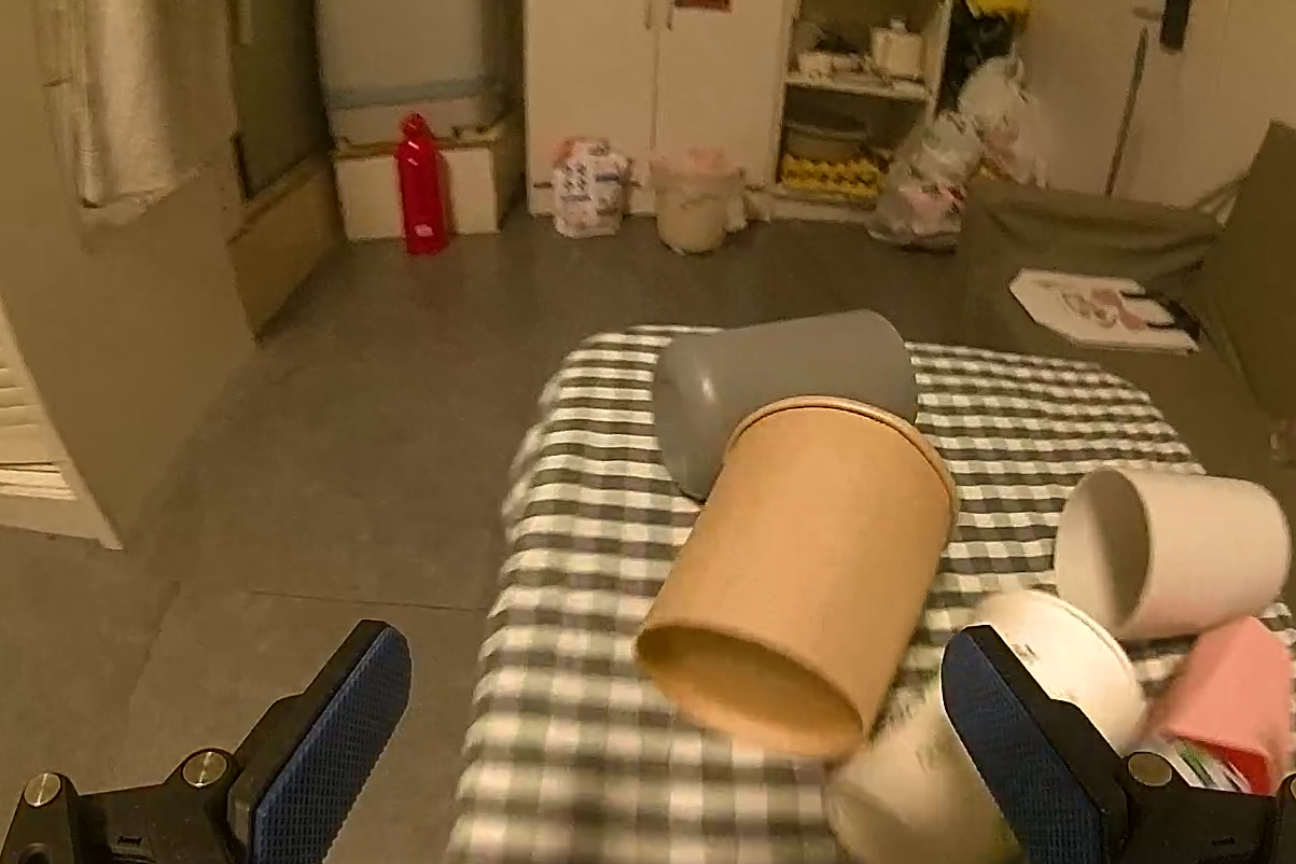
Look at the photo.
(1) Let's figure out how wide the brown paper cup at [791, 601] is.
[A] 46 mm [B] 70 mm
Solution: B
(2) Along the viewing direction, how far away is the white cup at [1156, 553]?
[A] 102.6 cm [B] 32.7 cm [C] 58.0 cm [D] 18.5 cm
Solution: D
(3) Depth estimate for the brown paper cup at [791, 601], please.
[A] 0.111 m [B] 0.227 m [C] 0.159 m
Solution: C
